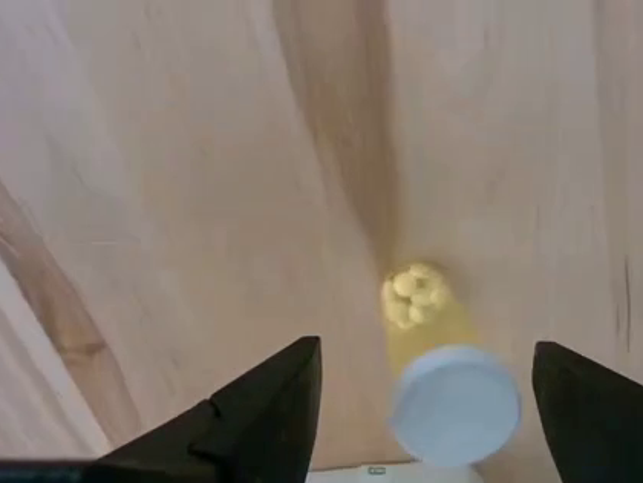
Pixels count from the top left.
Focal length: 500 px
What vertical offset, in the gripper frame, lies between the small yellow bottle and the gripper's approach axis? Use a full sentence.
On the wrist cam picture, the small yellow bottle is away from where the fingers aim, vertically, by 0.2 centimetres down.
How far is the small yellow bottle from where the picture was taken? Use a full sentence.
The camera's distance to the small yellow bottle comes out to 10.0 centimetres.
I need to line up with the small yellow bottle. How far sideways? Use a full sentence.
The side offset from the fingertips to the small yellow bottle works out to 0.3 centimetres right.
